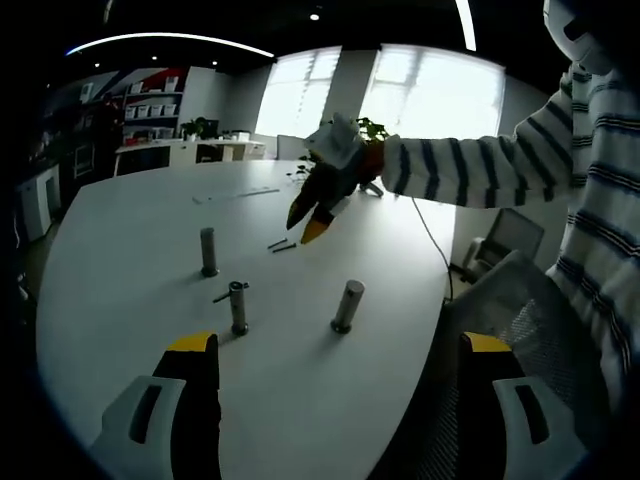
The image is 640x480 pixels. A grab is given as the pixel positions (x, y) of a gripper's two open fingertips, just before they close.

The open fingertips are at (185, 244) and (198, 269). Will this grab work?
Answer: No

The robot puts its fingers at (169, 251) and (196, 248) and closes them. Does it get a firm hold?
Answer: No

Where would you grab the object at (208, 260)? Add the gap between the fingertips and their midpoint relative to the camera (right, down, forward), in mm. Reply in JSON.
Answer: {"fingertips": [[194, 252], [222, 250]], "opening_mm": 41, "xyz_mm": [-167, 10, 244]}

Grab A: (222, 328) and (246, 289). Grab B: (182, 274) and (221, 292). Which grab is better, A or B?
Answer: A

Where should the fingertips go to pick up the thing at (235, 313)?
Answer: [[206, 298], [257, 320]]

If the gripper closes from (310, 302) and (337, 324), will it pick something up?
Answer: No

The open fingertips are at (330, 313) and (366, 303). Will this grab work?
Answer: Yes

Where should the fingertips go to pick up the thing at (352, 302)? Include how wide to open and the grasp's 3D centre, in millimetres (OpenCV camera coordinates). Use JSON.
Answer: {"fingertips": [[330, 300], [365, 313]], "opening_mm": 41, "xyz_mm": [14, 68, 224]}

